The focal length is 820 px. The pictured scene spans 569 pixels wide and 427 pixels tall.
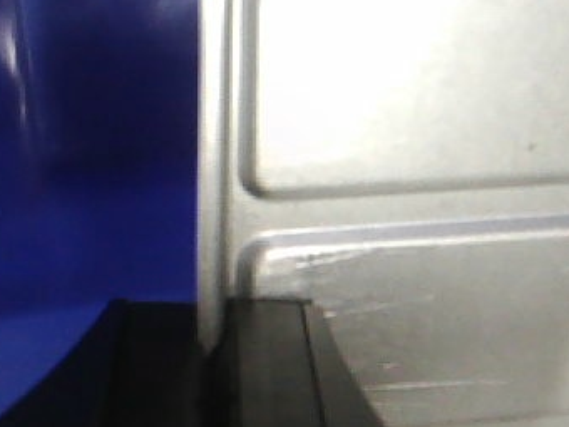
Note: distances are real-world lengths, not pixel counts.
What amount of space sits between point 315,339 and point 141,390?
2.5cm

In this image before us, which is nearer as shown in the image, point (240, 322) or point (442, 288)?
point (240, 322)

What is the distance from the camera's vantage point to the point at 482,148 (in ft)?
0.422

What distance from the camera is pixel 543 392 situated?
146 mm

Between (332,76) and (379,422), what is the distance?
0.050 metres

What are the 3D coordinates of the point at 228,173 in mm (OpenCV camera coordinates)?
(-8, -6, 114)

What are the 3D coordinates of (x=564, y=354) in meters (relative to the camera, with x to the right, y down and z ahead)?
(0.046, 0.023, 0.145)

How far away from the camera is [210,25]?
0.107 m

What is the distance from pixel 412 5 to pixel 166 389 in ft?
0.209

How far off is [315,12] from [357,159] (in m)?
0.022

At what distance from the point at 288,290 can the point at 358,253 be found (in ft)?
0.046

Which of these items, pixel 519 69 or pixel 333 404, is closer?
pixel 333 404

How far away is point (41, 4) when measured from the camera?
272mm

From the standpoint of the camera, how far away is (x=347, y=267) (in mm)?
128

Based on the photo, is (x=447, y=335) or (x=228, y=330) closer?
(x=228, y=330)

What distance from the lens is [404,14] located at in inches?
4.63

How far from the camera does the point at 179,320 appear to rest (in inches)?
4.16

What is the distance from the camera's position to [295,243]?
0.391 feet

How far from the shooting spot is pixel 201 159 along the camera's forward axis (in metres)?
0.111

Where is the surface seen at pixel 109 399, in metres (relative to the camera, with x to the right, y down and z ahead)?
(-0.018, 0.019, 0.084)

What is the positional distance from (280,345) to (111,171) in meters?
0.205
